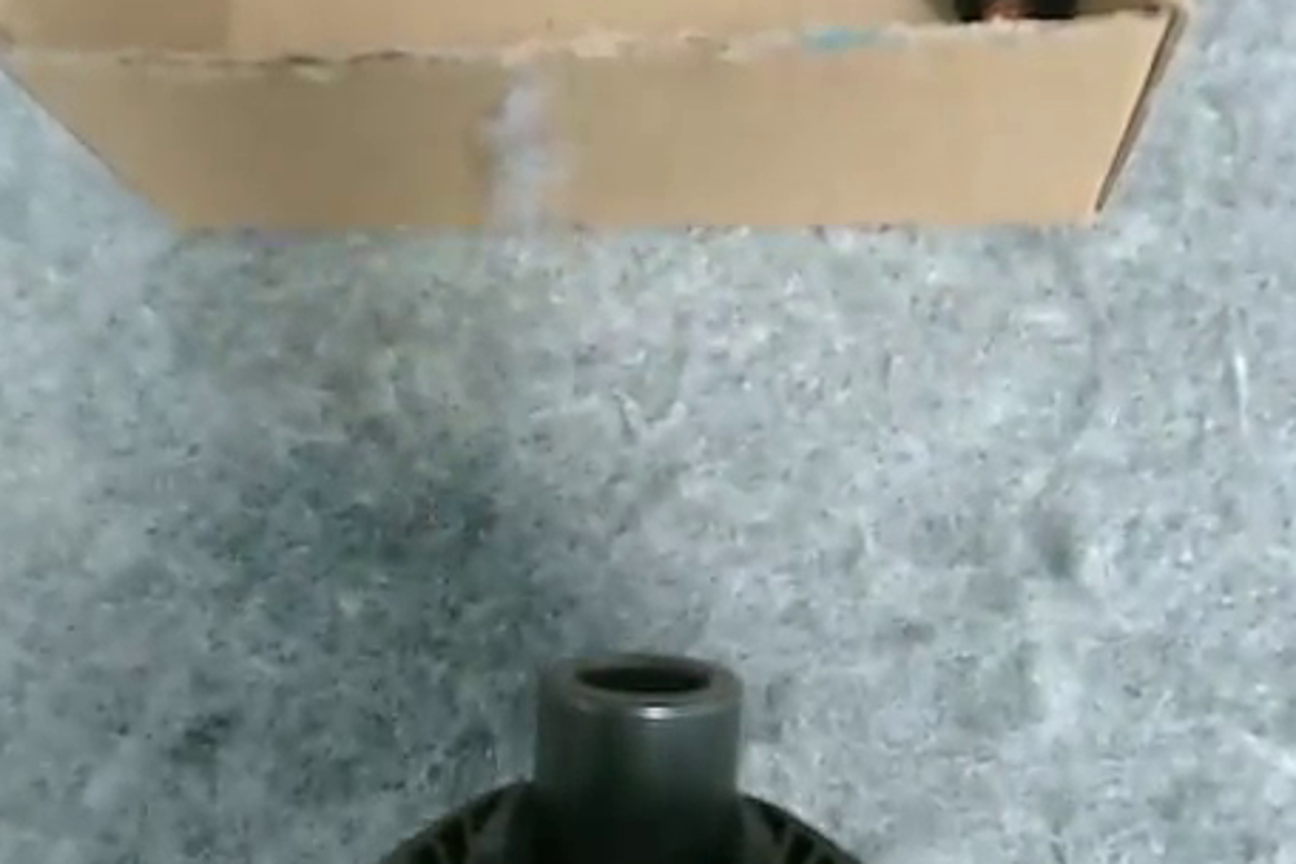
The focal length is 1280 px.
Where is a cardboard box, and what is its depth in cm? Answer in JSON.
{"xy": [584, 106], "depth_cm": 16.8}
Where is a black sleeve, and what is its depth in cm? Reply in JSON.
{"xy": [640, 817], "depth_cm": 11.6}
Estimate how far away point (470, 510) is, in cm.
19.7
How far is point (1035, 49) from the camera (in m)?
0.16
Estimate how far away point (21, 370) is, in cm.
21.1
